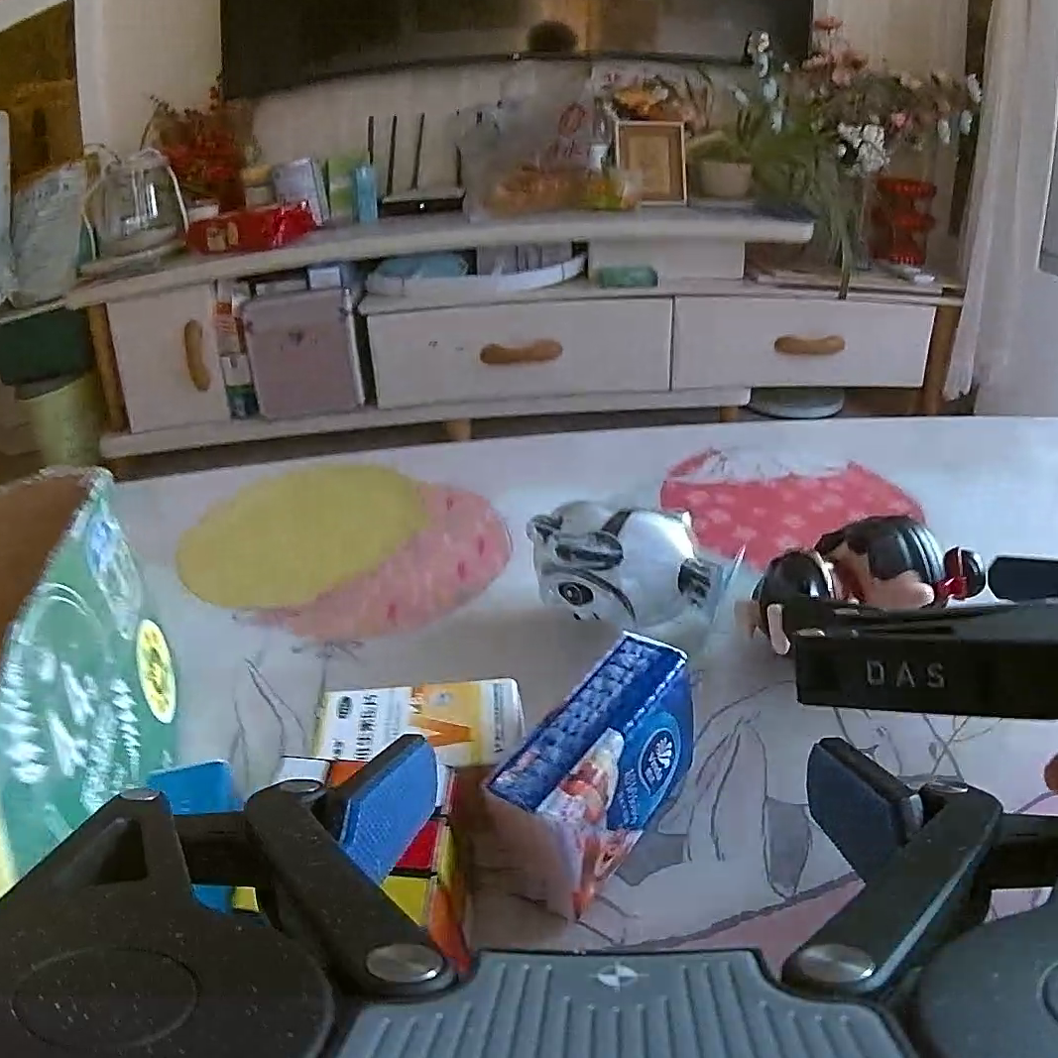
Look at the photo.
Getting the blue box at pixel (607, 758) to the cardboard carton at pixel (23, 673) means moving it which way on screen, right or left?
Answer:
left
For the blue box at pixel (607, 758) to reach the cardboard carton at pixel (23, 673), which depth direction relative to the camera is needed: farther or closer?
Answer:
closer
